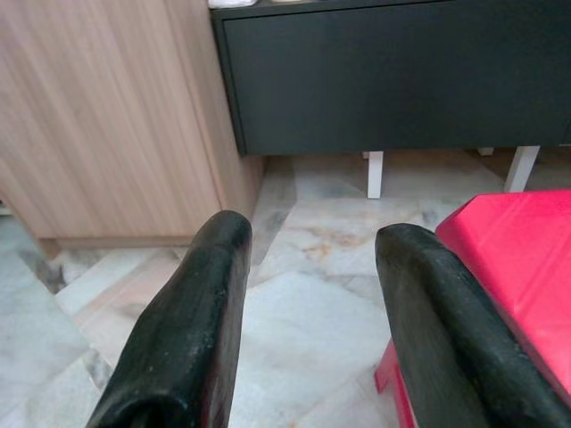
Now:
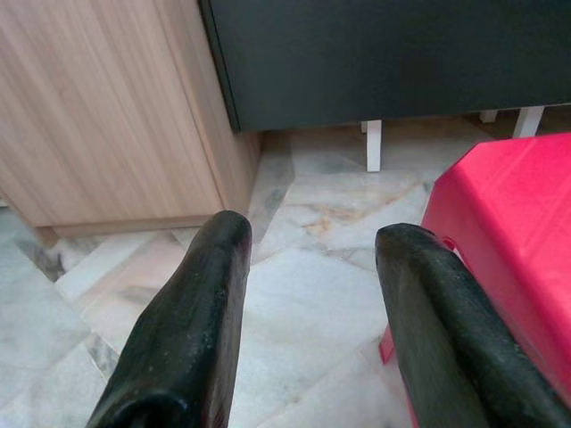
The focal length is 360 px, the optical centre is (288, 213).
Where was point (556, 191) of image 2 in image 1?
[548, 248]
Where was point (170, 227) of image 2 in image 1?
[173, 245]
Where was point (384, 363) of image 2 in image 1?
[379, 392]
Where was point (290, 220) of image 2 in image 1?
[290, 243]
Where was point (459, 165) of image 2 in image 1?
[459, 216]
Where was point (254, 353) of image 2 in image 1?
[251, 377]
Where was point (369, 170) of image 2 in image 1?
[370, 197]
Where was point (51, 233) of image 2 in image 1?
[54, 244]
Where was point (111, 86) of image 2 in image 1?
[126, 109]
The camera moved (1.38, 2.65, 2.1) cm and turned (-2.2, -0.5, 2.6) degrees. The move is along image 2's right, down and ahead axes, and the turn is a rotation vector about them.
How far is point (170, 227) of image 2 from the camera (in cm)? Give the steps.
Match in image 1: (173, 245)
Lens distortion: small
With the camera's turn undone = (173, 245) rotated by (2.2, 0.5, -2.6) degrees = (178, 236)
Disparity in y = 236 - 227 = 9 px, too small to triangulate
Depth by eye ≈ 99.9 cm
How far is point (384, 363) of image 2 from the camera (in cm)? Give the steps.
Match in image 1: (379, 392)
Lens distortion: small
With the camera's turn undone = (379, 392) rotated by (2.2, 0.5, -2.6) degrees = (388, 371)
Disparity in y = 371 - 363 = 8 px, too small to triangulate
Depth by eye ≈ 65.7 cm
